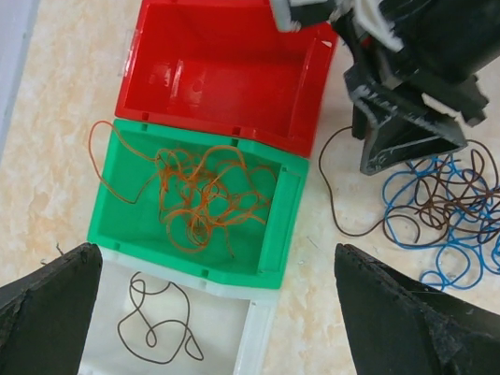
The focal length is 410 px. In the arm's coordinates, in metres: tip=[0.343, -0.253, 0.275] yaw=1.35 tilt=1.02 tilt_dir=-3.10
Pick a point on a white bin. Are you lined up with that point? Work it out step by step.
White bin: pixel (252, 338)
Spot straight below the gripper: (323, 248)
Error right in the image ≈ -0.057 m
Error up in the image ≈ -0.079 m
Image right, in the arm's axes = (cos(yaw), sin(yaw)) = (cos(1.35), sin(1.35)) = (0.219, 0.976)
Image up, in the arm's axes = (-sin(yaw), cos(yaw)) = (-0.976, 0.219)
Move = error right × image right + error up × image up = -0.057 × (0.219, 0.976) + (-0.079) × (-0.976, 0.219) = (0.065, -0.073) m
New position = tip + move = (0.343, -0.253) + (0.065, -0.073) = (0.408, -0.326) m
Distance to move = √(0.065² + (-0.073)²) = 0.098 m
Lined up (within 0.02 m)? 0.098 ≥ 0.02, so no
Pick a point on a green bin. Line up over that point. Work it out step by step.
Green bin: pixel (281, 232)
Spot straight below the gripper: (323, 248)
Error right in the image ≈ -0.031 m
Error up in the image ≈ 0.014 m
Image right, in the arm's axes = (cos(yaw), sin(yaw)) = (cos(1.35), sin(1.35)) = (0.219, 0.976)
Image up, in the arm's axes = (-sin(yaw), cos(yaw)) = (-0.976, 0.219)
Move = error right × image right + error up × image up = -0.031 × (0.219, 0.976) + 0.014 × (-0.976, 0.219) = (-0.020, -0.027) m
New position = tip + move = (0.343, -0.253) + (-0.020, -0.027) = (0.323, -0.280) m
Distance to move = √((-0.020)² + (-0.027)²) = 0.034 m
Lined up already (within 0.02 m)? 0.034 ≥ 0.02, so no
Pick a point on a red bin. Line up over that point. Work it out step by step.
Red bin: pixel (225, 63)
Spot straight below the gripper: (323, 248)
Error right in the image ≈ -0.094 m
Error up in the image ≈ 0.195 m
Image right, in the arm's axes = (cos(yaw), sin(yaw)) = (cos(1.35), sin(1.35)) = (0.219, 0.976)
Image up, in the arm's axes = (-sin(yaw), cos(yaw)) = (-0.976, 0.219)
Move = error right × image right + error up × image up = -0.094 × (0.219, 0.976) + 0.195 × (-0.976, 0.219) = (-0.211, -0.049) m
New position = tip + move = (0.343, -0.253) + (-0.211, -0.049) = (0.132, -0.302) m
Distance to move = √((-0.211)² + (-0.049)²) = 0.217 m
Lined up already (within 0.02 m)? 0.217 ≥ 0.02, so no
